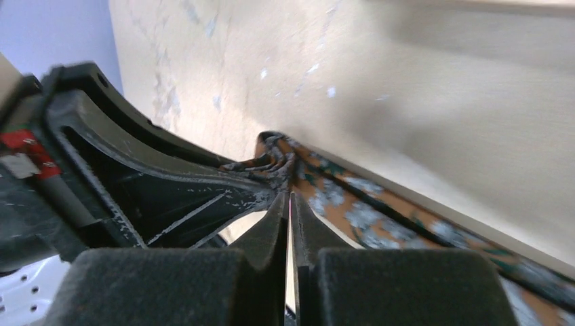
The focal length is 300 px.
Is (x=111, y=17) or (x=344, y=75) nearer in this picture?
(x=344, y=75)

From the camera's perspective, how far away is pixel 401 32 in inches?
5.88

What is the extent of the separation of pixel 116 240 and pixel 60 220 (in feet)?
0.091

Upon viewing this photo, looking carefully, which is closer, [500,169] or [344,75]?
[500,169]

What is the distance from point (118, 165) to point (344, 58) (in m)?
0.135

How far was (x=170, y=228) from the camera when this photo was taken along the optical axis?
159mm

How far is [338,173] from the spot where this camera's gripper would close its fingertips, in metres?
0.061

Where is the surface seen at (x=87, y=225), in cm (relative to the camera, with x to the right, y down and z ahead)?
(-9.1, 2.5, 12.9)

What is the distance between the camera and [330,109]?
0.197m

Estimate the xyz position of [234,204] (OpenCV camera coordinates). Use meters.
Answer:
(-0.035, 0.022, 0.178)

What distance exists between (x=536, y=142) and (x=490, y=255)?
0.185 feet

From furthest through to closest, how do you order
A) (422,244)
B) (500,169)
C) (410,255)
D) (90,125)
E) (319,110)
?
(319,110) > (422,244) > (500,169) > (90,125) > (410,255)

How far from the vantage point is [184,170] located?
14.8 centimetres

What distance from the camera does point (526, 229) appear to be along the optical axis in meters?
0.133

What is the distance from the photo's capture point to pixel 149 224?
15.2cm

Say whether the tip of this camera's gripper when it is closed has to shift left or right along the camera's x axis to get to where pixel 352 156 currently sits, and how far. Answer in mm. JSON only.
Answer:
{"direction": "right", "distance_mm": 41}

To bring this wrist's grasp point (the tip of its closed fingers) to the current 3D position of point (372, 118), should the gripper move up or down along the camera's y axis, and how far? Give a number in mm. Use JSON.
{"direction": "up", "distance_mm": 45}

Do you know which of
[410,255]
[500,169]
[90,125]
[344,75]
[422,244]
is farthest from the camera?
[344,75]

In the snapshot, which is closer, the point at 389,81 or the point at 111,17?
the point at 389,81

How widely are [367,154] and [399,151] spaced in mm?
22

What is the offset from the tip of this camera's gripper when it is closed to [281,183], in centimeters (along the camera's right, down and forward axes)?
(-0.6, -0.5, 4.7)

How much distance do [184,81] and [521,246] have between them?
34.1 cm

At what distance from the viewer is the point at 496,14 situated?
4.72 inches

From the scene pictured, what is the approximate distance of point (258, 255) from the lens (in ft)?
0.240

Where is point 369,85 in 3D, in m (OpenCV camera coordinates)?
(0.044, -0.048, 0.171)

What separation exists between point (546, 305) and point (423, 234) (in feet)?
0.185

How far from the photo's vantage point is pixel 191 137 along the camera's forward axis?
37.3 cm
